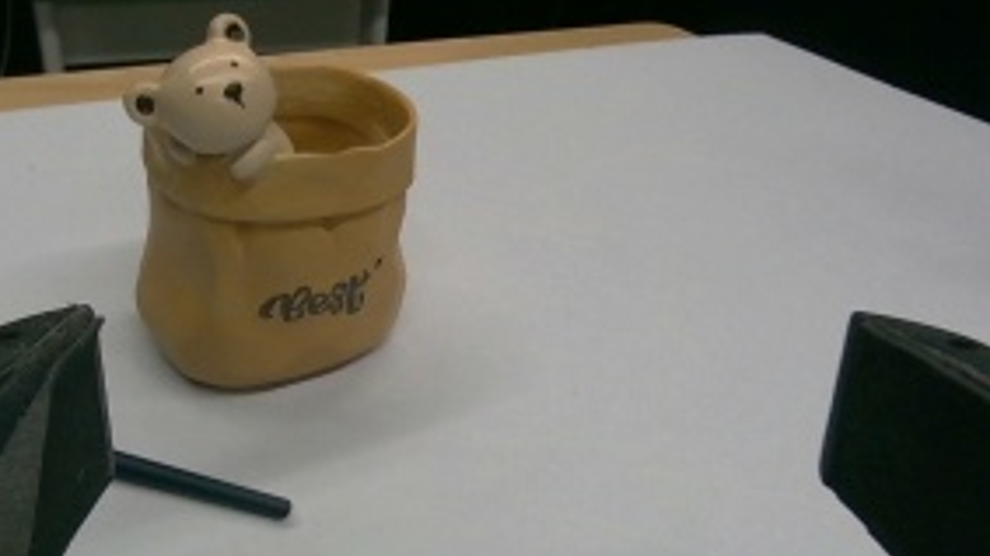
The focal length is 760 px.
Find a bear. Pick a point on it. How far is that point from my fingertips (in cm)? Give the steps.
Where the fingertips would meet: at (457, 351), depth ~ 11.4 cm
Bear: at (204, 113), depth ~ 17.4 cm
Ahead = object depth - fingertip depth = 17.4 - 11.4 = 6.0 cm
Right of the fingertips ~ -5.3 cm
Down from the fingertips ~ -5.1 cm
Total distance = sqrt(ahead**2 + right**2 + down**2) = sqrt(6.0**2 + (-5.3)**2 + (-5.1)**2) = 9.5 cm
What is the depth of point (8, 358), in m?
0.07
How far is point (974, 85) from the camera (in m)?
1.01
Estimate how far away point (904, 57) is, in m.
1.10
